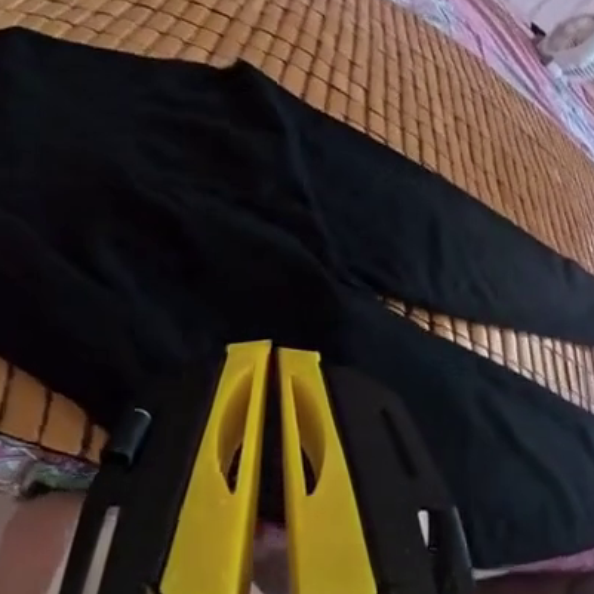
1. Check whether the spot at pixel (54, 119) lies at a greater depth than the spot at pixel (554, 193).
no
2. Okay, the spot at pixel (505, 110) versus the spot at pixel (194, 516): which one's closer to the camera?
the spot at pixel (194, 516)
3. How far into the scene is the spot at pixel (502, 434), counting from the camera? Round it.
31 centimeters
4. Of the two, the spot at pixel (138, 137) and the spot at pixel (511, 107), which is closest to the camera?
the spot at pixel (138, 137)
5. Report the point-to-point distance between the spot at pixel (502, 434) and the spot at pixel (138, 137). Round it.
36 centimeters
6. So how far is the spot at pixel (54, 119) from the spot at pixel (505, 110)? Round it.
71 centimeters
